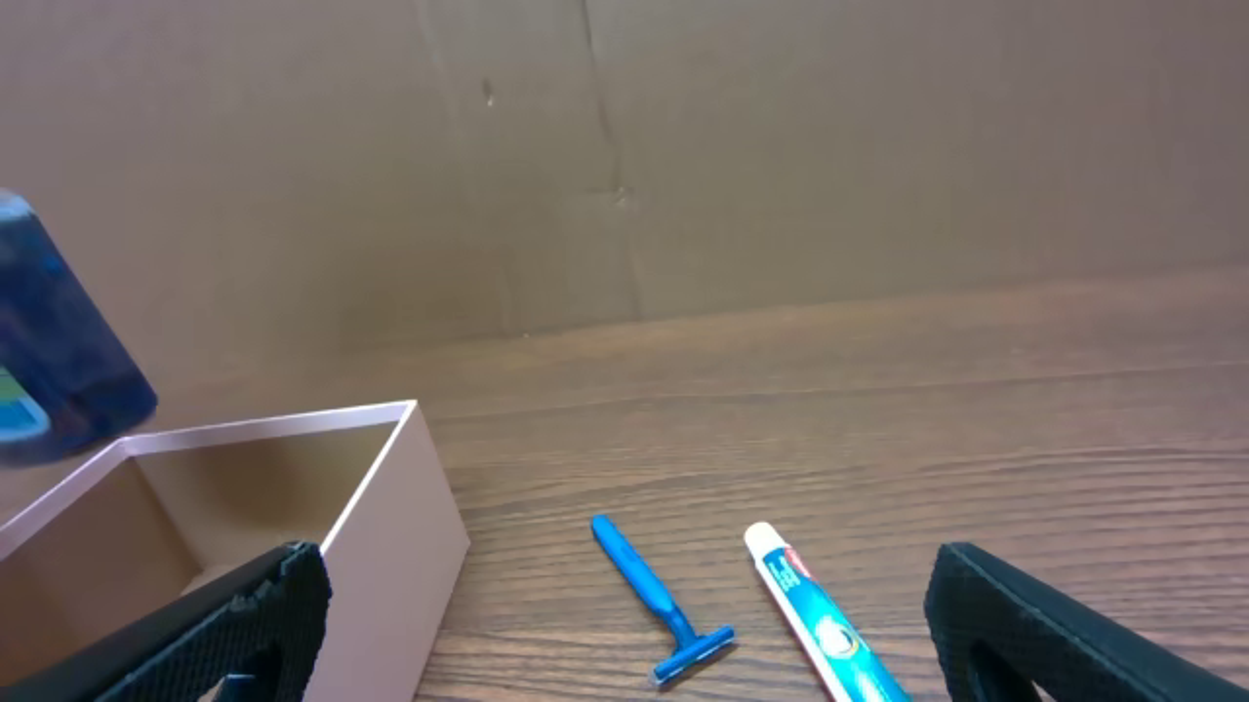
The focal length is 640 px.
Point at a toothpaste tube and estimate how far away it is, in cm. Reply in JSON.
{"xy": [851, 671], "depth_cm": 25.0}
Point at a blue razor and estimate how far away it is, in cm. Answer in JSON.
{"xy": [695, 646], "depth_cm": 28.3}
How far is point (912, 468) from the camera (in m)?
0.378
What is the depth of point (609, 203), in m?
0.595
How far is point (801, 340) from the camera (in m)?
0.549
